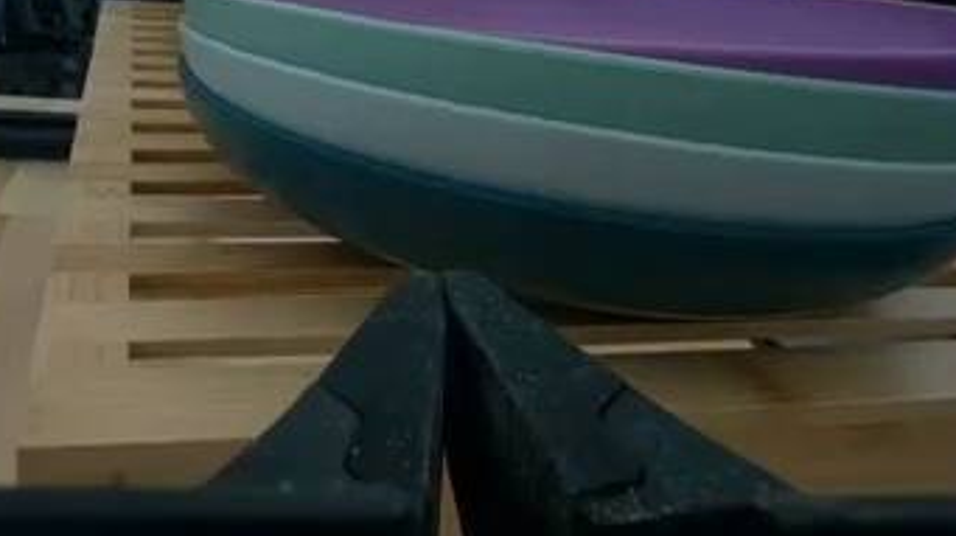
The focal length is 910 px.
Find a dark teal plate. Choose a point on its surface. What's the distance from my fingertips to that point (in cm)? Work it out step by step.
Where the fingertips would meet: pixel (454, 323), depth: about 11.0 cm
Dark teal plate: pixel (592, 234), depth: about 14.5 cm
Ahead = object depth - fingertip depth = 14.5 - 11.0 = 3.5 cm
Right of the fingertips: about 2.6 cm
Down from the fingertips: about -0.8 cm
Straight-line distance = sqrt(ahead^2 + right^2 + down^2) = sqrt(3.5^2 + 2.6^2 + (-0.8)^2) = 4.4 cm
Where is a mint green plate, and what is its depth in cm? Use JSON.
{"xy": [592, 85], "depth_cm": 13.8}
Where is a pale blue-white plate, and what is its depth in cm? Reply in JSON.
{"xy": [534, 152], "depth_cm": 14.2}
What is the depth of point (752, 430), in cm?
15.4
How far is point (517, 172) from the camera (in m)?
0.144
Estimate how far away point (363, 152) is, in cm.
15.7
